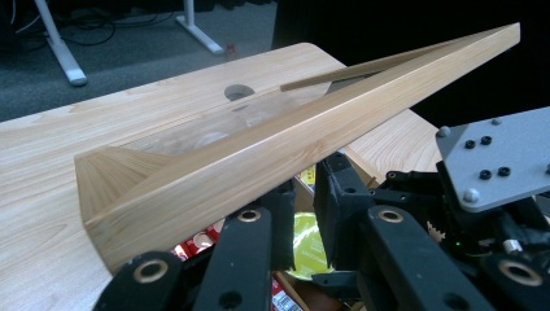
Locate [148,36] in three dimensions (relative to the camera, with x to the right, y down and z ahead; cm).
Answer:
(-78.9, -74.1, 174.2)

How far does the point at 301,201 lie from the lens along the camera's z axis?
0.882ft

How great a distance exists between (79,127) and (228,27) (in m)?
1.890

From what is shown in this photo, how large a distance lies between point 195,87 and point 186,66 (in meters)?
1.284

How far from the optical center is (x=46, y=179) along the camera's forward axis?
0.296m

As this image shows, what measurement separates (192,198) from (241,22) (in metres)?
2.287

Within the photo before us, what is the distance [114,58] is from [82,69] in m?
0.175

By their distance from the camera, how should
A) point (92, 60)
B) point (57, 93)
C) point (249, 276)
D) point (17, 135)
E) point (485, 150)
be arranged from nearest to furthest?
point (249, 276), point (485, 150), point (17, 135), point (57, 93), point (92, 60)

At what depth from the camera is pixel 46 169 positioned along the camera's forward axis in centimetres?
30.4

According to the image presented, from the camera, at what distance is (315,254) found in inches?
8.28

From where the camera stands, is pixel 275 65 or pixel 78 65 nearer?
pixel 275 65

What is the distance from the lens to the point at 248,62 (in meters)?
0.518

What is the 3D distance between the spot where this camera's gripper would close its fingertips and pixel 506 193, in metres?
0.103

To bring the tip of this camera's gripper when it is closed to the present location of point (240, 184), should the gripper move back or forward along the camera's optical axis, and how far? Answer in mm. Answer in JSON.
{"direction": "back", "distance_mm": 39}

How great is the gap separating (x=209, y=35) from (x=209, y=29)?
0.100 meters

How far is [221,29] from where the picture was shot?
6.522 feet

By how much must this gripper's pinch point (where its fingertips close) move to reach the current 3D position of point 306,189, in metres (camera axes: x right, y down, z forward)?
(0.020, 0.024, 0.149)

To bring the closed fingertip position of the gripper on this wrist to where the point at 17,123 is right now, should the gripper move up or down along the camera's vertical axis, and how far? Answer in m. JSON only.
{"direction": "up", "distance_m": 0.046}

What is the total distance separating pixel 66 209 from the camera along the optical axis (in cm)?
27.9

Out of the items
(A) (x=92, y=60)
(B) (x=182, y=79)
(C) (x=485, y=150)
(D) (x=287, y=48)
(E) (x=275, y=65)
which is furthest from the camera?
(A) (x=92, y=60)

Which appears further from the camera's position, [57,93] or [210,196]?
[57,93]

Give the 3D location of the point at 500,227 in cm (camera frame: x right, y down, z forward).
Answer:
(11.9, 3.8, 14.8)

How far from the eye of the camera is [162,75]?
1.509 meters

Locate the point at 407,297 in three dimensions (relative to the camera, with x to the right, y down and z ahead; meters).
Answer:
(0.023, 0.025, 0.049)

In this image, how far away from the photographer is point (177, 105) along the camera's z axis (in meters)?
0.408

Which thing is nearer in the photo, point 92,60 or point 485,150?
point 485,150

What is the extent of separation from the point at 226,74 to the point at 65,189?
292 millimetres
